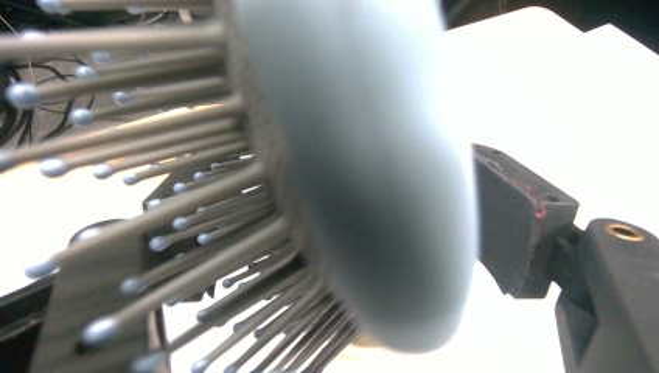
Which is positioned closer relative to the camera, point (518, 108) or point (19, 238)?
point (19, 238)

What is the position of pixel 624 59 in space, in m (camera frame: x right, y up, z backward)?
(0.335, 0.145, -0.381)

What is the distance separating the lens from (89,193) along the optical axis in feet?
0.915

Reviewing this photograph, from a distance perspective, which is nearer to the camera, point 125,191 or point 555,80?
point 125,191

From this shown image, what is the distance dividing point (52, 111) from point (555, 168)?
1.511m

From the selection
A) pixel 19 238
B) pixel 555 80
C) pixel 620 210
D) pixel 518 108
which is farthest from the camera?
pixel 555 80

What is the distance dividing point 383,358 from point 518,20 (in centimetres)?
45.8

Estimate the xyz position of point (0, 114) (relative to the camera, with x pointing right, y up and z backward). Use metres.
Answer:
(-1.123, 0.248, -1.146)

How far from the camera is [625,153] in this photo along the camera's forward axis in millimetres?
309

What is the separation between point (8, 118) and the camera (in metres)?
1.130

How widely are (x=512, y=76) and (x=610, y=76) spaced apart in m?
0.110

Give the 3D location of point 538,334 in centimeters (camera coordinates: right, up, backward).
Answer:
(13.6, -9.7, -21.8)

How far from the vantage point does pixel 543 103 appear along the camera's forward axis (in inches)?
13.43

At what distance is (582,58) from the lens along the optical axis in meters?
0.383

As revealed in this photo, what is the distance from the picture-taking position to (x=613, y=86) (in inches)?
14.10

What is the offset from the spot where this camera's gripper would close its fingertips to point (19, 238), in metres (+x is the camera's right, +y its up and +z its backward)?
(-0.224, -0.041, -0.129)

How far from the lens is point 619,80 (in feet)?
1.195

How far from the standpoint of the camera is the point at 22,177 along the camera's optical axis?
0.284 metres

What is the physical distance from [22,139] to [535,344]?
148.2 centimetres

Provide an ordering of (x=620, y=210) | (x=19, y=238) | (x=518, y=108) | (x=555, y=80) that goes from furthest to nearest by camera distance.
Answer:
(x=555, y=80), (x=518, y=108), (x=620, y=210), (x=19, y=238)

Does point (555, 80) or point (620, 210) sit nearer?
point (620, 210)

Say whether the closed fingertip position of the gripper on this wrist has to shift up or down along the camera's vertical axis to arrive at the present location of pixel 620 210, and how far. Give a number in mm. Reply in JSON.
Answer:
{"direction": "down", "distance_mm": 24}

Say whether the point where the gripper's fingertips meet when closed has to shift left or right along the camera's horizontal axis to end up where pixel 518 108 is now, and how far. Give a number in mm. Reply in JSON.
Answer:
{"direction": "right", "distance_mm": 184}

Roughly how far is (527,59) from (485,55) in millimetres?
47

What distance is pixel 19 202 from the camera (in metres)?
0.272

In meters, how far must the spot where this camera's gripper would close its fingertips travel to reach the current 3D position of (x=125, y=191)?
0.230

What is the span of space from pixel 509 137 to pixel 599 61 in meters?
0.183
